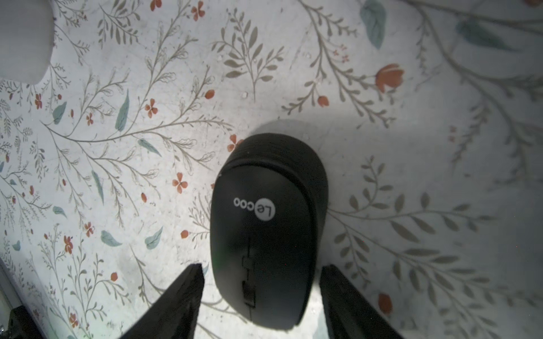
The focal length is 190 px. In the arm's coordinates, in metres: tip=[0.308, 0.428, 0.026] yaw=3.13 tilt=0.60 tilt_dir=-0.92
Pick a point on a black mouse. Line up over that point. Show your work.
Black mouse: at (264, 229)
Where the gripper would land: (264, 274)
Error right in the image ≈ 0.005 m
Error up in the image ≈ 0.025 m
Image right, in the arm's axes = (cos(yaw), sin(yaw)) = (cos(3.13), sin(3.13)) = (-1.000, 0.012)
Image up, in the arm's axes = (-sin(yaw), cos(yaw)) = (-0.012, -1.000)
Move = error right × image right + error up × image up = 0.005 × (-1.000, 0.012) + 0.025 × (-0.012, -1.000) = (-0.005, -0.025) m
Goal = tip + move = (0.308, 0.428) + (-0.005, -0.025) = (0.303, 0.403) m
Distance to move = √((-0.005)² + (-0.025)²) = 0.025 m
Lined up before the move (within 0.02 m)? 0.025 ≥ 0.02, so no
